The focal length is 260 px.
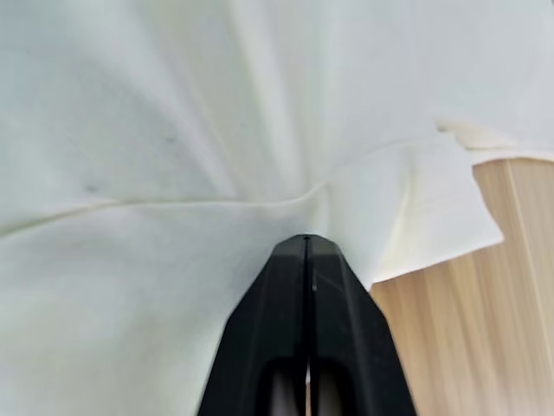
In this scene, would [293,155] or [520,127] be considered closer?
[293,155]

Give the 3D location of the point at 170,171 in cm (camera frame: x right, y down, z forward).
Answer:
(-3.6, -1.7, 8.4)

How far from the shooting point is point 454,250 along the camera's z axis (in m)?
0.118

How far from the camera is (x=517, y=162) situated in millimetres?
136

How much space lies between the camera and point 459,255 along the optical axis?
119 millimetres

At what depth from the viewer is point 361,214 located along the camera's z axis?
0.330 feet

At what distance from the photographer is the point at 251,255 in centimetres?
8.9

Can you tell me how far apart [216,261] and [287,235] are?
0.026 meters

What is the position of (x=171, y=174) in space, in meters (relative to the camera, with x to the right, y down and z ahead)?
(-0.036, -0.016, 0.084)

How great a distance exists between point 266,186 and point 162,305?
0.168ft

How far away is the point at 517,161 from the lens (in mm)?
136

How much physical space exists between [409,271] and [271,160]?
0.073 metres

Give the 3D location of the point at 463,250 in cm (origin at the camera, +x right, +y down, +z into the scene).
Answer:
(8.2, 1.2, 12.0)

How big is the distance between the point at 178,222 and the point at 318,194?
0.167 feet

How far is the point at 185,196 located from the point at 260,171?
27 millimetres

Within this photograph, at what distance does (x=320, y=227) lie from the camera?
0.317 feet

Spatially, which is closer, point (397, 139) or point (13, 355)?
point (13, 355)

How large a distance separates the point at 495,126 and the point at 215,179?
14.1cm

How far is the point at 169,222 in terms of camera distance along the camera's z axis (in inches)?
3.28

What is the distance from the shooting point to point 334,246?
0.252 ft
